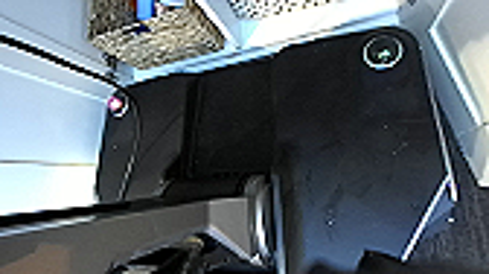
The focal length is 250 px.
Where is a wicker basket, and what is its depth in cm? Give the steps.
Pixel: (179, 36)
Endpoints: (88, 34), (219, 34)
Apparent size = 219 - 88 = 131 px
True size ≈ 35.6 cm
Depth = focal length × true size / apparent size = 250 × 35.6 / 131 = 67.9 cm
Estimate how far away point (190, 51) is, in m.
0.73
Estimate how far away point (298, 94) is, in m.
0.44
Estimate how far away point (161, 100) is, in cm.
56.6
